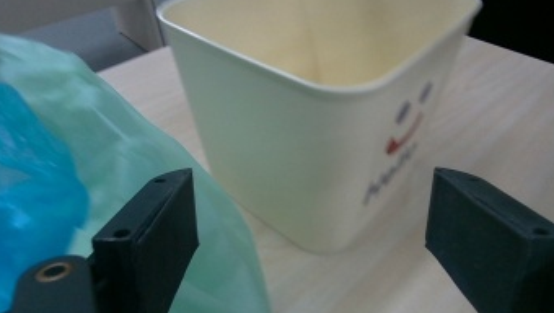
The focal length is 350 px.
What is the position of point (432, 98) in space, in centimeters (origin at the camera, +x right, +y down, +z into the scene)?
(10.3, -3.8, 23.2)

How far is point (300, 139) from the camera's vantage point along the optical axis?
7.24 inches

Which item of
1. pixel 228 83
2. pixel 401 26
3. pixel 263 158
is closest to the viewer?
pixel 228 83

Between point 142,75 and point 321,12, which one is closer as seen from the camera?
point 321,12

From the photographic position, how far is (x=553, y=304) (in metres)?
0.07

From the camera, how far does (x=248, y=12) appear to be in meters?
0.28

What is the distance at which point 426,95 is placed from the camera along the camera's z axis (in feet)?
0.70

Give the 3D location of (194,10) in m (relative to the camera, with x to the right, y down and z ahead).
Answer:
(-0.056, -0.099, 0.243)

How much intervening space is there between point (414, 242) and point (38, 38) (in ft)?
8.00

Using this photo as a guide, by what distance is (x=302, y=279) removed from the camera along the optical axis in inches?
9.47

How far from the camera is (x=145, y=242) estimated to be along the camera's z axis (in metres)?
0.07

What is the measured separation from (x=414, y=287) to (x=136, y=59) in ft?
1.42

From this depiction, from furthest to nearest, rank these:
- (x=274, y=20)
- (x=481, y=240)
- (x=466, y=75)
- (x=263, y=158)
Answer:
(x=466, y=75) → (x=274, y=20) → (x=263, y=158) → (x=481, y=240)

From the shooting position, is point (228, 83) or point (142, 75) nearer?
point (228, 83)

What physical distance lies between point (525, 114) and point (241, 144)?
315 millimetres

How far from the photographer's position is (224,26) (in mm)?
265

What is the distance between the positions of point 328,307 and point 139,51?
1.96m

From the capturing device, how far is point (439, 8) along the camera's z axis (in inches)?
9.38

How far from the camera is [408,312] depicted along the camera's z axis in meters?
0.22

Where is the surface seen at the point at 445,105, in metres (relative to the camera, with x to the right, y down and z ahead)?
(0.183, -0.056, 0.380)

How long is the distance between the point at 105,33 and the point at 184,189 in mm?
2323

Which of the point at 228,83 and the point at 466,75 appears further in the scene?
the point at 466,75

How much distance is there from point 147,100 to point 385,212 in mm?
287
